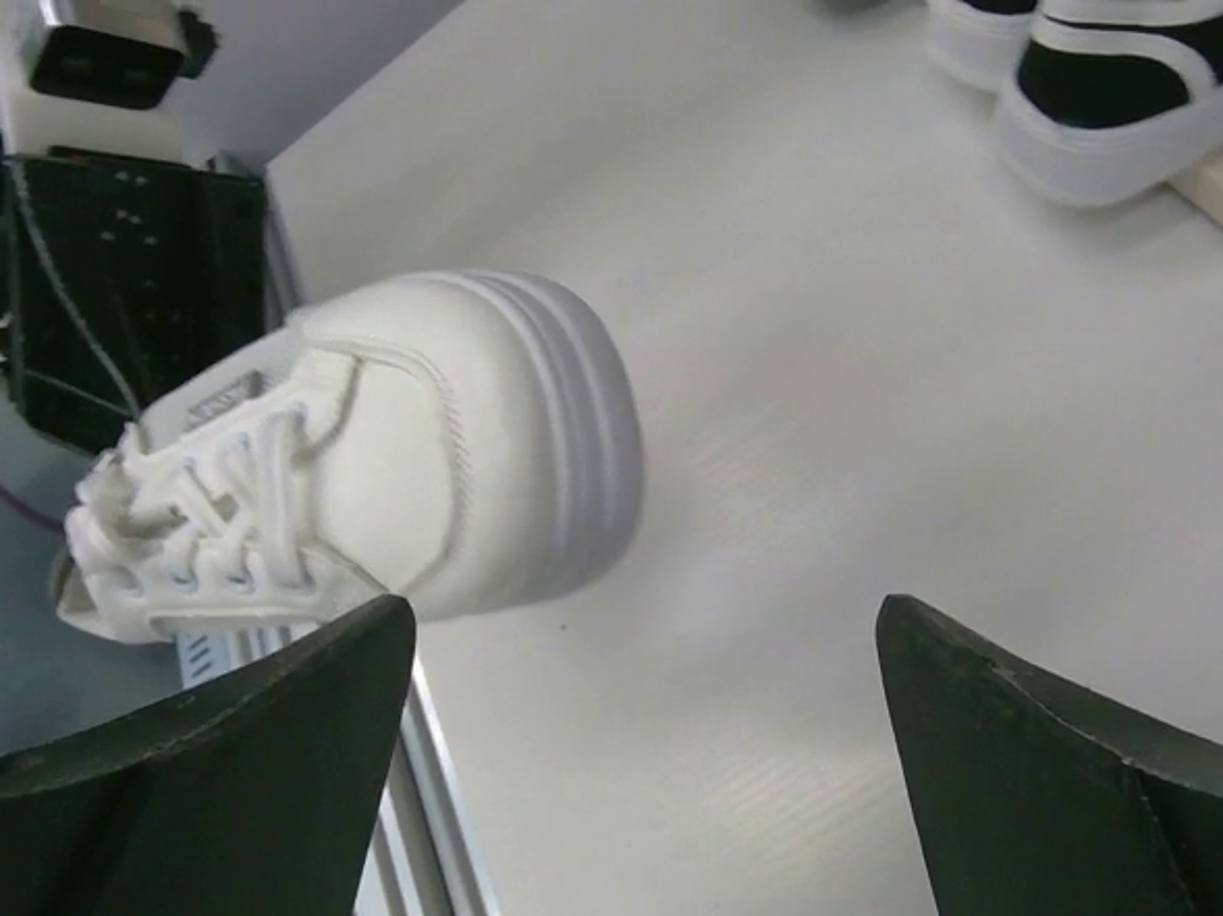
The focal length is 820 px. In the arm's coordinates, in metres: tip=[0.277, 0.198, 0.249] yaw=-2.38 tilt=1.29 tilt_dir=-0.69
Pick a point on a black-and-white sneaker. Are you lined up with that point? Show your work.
Black-and-white sneaker: at (1124, 92)
Spot straight below the gripper: (852, 748)
Offset right in the picture ≈ 0.140 m
Offset up in the picture ≈ 0.231 m
Picture right, in the arm's axes = (cos(yaw), sin(yaw)) = (cos(-2.38), sin(-2.38)) = (-0.724, -0.690)
Picture up, in the arm's axes = (-sin(yaw), cos(yaw)) = (0.690, -0.724)
Move = offset right × picture right + offset up × picture up = 0.140 × (-0.724, -0.690) + 0.231 × (0.690, -0.724) = (0.058, -0.264) m
New position = tip + move = (0.277, 0.198) + (0.058, -0.264) = (0.335, -0.066) m
Distance to move = √(0.058² + (-0.264)²) = 0.270 m
Lined up (within 0.02 m)? 0.270 ≥ 0.02, so no
